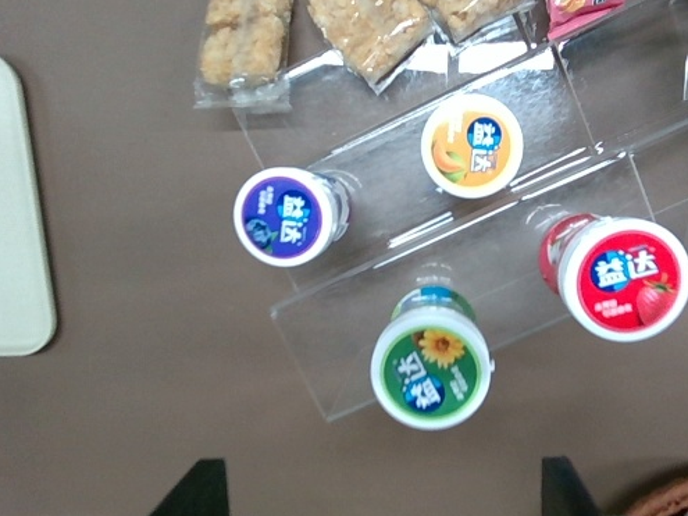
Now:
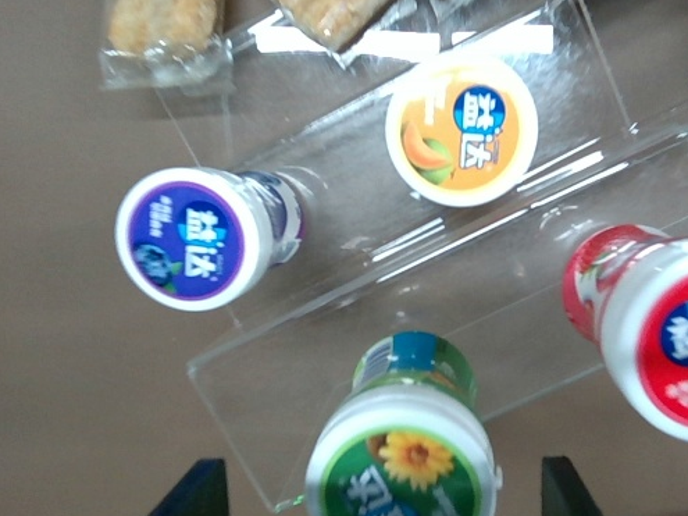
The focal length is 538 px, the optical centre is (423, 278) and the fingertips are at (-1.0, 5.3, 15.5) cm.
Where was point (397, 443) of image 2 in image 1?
[430, 337]
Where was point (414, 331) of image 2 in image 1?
[435, 286]
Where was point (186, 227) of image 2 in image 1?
[283, 207]
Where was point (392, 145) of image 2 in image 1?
[425, 155]
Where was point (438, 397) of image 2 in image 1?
[454, 313]
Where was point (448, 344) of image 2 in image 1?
[459, 295]
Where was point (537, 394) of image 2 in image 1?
[521, 336]
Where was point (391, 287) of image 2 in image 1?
[418, 255]
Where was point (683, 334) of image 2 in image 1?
[604, 272]
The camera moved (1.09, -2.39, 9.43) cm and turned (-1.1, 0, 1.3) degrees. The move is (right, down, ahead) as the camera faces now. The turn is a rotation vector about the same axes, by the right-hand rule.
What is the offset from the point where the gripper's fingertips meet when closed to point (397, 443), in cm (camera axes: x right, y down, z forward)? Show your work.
Same point in image 1: (430, 337)
Lens distortion: small
Without the rotation = (430, 337) rotated by (1.1, 0, -1.3) degrees = (431, 326)
Disparity in y = 326 - 443 = -117 px
Pixels from centre = 326 - 278 = 48 px
Depth = (focal length · move down - pixels from centre · move ahead) / disparity = (538 · (-2.39) - 48 · 9.43) / (-117) = (-1285.82 - 452.64) / (-117) = -1738.46 / (-117) = 14.9 cm
Right of the camera = (x - centre x) · depth / focal length = (397 - 423) · 14.9 / 538 = -0.7 cm
Down from the camera = (y - centre y) · depth / focal length = (443 - 278) · 14.9 / 538 = 4.6 cm
Offset = (right, down, depth) - fingertips = (-0.7, 4.6, 14.9) - (-1.0, 5.3, 15.5) = (0.3, -0.7, -0.6) cm
If I closed now, would that point be between the fingertips? yes
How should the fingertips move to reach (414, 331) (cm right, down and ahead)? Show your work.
Same point in image 1: (435, 286)
Lens distortion: small
Without the rotation = (435, 286) rotated by (1.1, 0, -1.3) degrees = (435, 275)
Disparity in y = 275 - 331 = -56 px
Pixels from centre = 275 - 278 = -3 px
Depth = (focal length · move down - pixels from centre · move ahead) / disparity = (538 · (-2.39) - (-3) · 9.43) / (-56) = (-1285.82 - (-28.29)) / (-56) = -1257.53 / (-56) = 22.5 cm
Right of the camera = (x - centre x) · depth / focal length = (414 - 423) · 22.5 / 538 = -0.4 cm
Down from the camera = (y - centre y) · depth / focal length = (331 - 278) · 22.5 / 538 = 2.2 cm
Offset = (right, down, depth) - fingertips = (-0.4, 2.2, 22.5) - (-1.0, 5.3, 15.5) = (0.6, -3.1, 7.0) cm
If I closed now, would that point be between the fingertips? no
